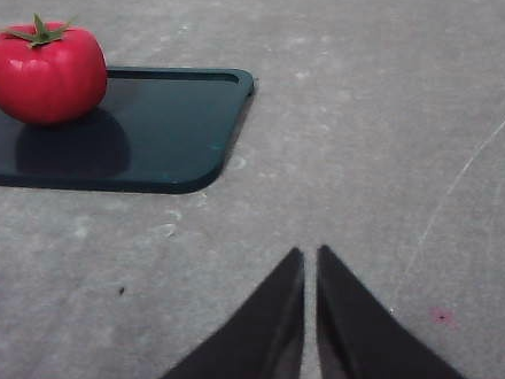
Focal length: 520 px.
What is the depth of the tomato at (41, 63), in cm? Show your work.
Real size ≈ 7.7 cm
Opposite edges: (24, 24), (67, 119)
Apparent size = √((67 − 24)² + (119 − 24)²) = 104 px
Distance = focal length × real size ÷ apparent size = 520 × 7.7 ÷ 104 = 38.5 cm
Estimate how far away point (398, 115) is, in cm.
39.8
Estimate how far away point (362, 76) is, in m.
0.454
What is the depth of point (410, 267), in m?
0.271
